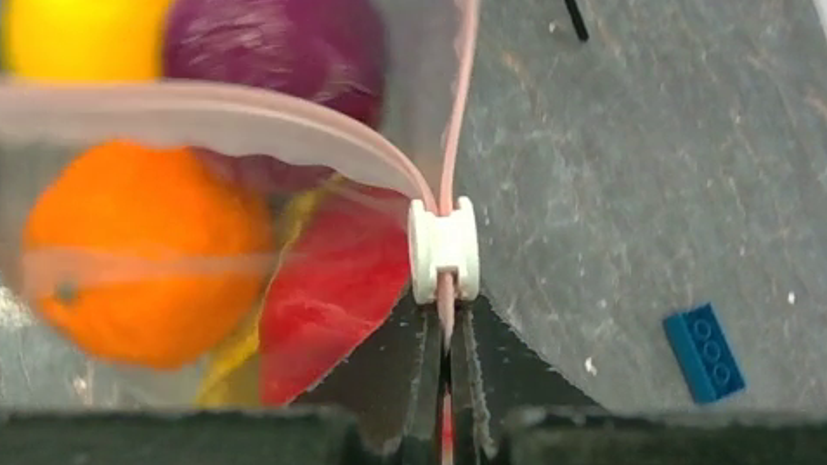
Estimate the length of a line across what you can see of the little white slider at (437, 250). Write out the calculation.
Physical size ≈ 1.1 cm
Opposite edges: (410, 253), (477, 247)
Apparent size = √((477 - 410)² + (253 - 247)²) = 67 px
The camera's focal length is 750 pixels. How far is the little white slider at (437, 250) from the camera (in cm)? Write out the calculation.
Depth = focal length · physical size / apparent size = 750 · 1.1 / 67 = 12.3 cm
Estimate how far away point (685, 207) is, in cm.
58.6
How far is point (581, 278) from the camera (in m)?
0.524
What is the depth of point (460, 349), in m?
0.099
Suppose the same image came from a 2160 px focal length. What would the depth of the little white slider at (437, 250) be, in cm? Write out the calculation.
Depth = focal length · physical size / apparent size = 2160 · 1.1 / 67 = 35.5 cm
